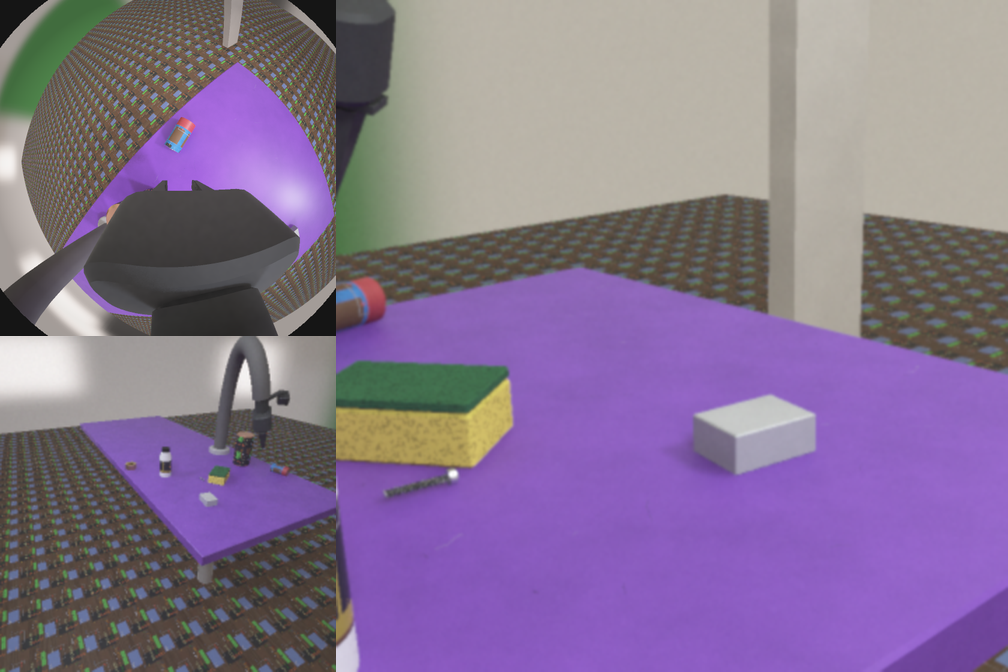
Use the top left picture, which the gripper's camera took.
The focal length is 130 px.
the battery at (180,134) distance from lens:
22.1cm
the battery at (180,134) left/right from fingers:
right: 0.9cm
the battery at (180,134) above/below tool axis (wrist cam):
up: 5.7cm
